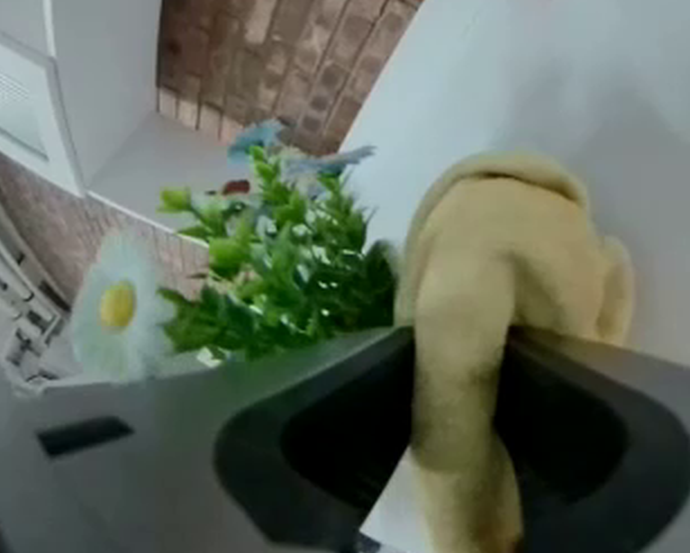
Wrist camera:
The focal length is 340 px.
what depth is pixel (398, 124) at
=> 58.2 cm
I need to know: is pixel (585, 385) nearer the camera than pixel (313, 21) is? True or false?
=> true
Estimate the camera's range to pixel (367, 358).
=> 9.2 cm
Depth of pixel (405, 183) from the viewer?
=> 44.9 cm
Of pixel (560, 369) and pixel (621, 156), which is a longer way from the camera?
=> pixel (621, 156)
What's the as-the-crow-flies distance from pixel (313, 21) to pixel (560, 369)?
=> 66.3 cm
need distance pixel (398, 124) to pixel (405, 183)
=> 20.1 cm
